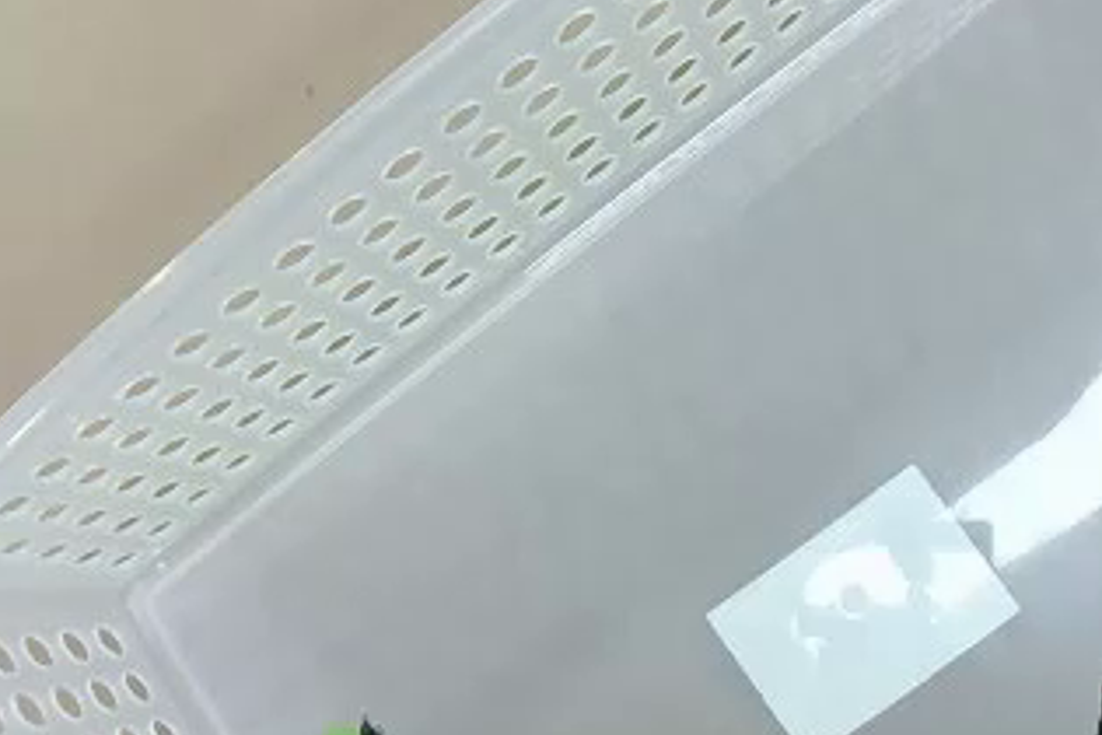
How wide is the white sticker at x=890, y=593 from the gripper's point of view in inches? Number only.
1.4

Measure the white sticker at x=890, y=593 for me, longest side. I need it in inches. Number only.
2.0

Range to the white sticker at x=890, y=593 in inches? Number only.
9.4

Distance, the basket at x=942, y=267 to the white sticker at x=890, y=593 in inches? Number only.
2.5

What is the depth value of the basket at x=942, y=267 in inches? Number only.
9.7

